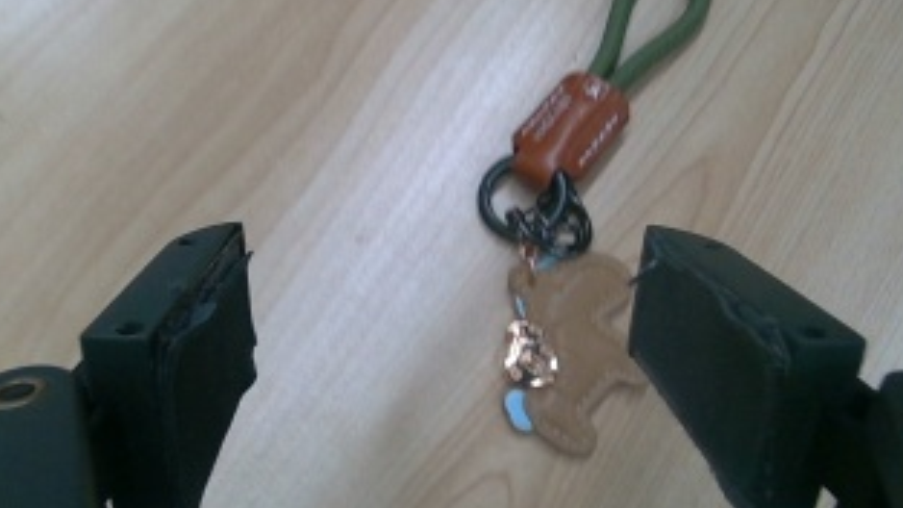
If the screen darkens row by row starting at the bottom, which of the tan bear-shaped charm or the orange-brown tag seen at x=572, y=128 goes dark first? The tan bear-shaped charm.
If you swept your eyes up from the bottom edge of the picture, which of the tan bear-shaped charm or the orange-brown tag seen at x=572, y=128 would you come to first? The tan bear-shaped charm.
